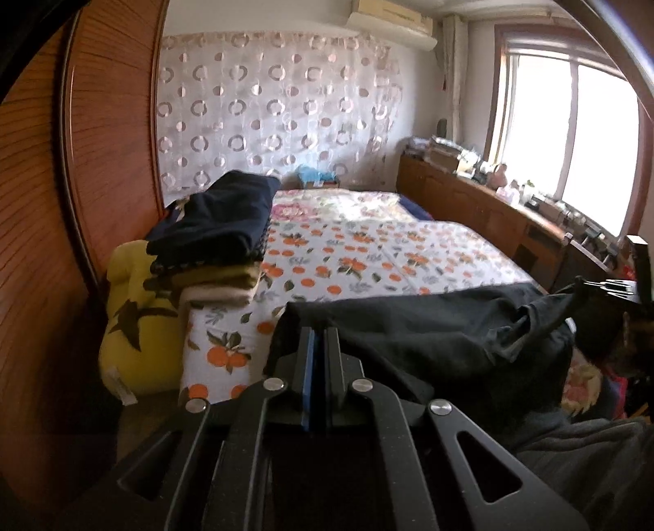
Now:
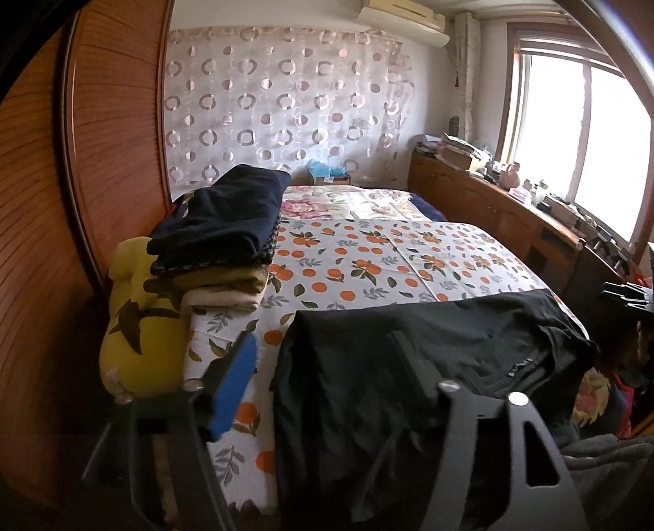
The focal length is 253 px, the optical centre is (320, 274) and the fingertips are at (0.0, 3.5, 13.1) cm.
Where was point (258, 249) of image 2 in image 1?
[251, 248]
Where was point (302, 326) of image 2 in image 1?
[292, 315]
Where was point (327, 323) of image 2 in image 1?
[315, 311]
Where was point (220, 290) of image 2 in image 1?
[215, 286]
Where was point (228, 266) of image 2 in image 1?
[223, 264]
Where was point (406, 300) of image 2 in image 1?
[389, 293]
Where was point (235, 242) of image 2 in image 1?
[229, 241]
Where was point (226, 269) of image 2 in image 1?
[221, 267]
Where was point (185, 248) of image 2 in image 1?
[182, 248]
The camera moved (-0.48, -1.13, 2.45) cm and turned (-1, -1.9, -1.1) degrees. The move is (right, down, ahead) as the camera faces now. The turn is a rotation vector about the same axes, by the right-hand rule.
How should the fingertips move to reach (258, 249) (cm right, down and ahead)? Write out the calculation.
In image 1: (251, 248)
Lens distortion: small
Without the rotation = (251, 248) rotated by (1, 1.9, 1.1) degrees = (260, 243)
Parallax in y = 243 − 249 = -6 px, too small to triangulate
Depth by eye ≈ 27.6 cm
Right of the camera = (x − centre x) × depth ÷ focal length = (258 − 320) × 27.6 ÷ 253 = -6.8 cm
Down from the camera = (y − centre y) × depth ÷ focal length = (249 − 274) × 27.6 ÷ 253 = -2.7 cm
From the fingertips = (right, down, depth) − fingertips = (-6.8, -2.7, 27.6) − (0.0, 3.5, 13.1) = (-6.8, -6.2, 14.5) cm
Is that point where the fingertips would close? no
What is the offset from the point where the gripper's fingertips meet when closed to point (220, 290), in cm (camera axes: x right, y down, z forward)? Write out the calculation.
In image 1: (215, 286)
Lens distortion: too large to triangulate
Depth by eye ≈ 27.4 cm
Right of the camera ≈ -11.5 cm
Down from the camera ≈ 1.9 cm
From the fingertips = (right, down, depth) − fingertips = (-11.5, 1.9, 27.4) − (0.0, 3.5, 13.1) = (-11.5, -1.6, 14.3) cm
Is that point where the fingertips would close? no
